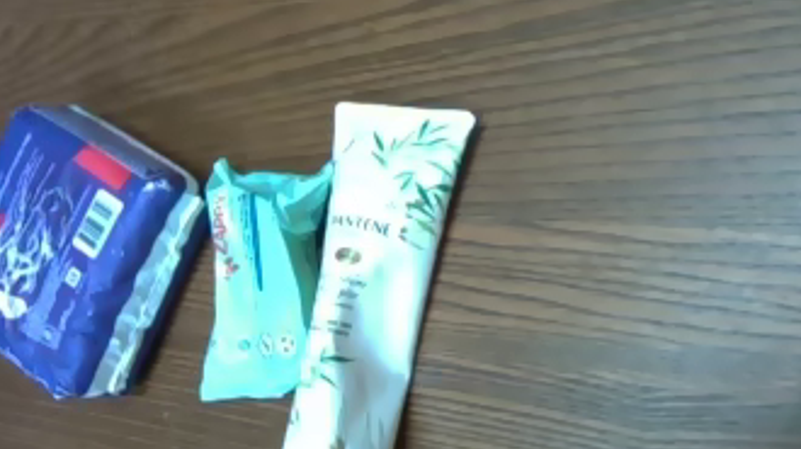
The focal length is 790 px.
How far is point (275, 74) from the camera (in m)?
0.451
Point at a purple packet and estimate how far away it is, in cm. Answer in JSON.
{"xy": [74, 248], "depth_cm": 40.7}
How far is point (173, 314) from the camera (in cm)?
45.4
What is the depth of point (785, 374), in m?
0.336
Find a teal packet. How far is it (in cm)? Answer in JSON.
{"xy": [263, 205], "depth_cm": 39.7}
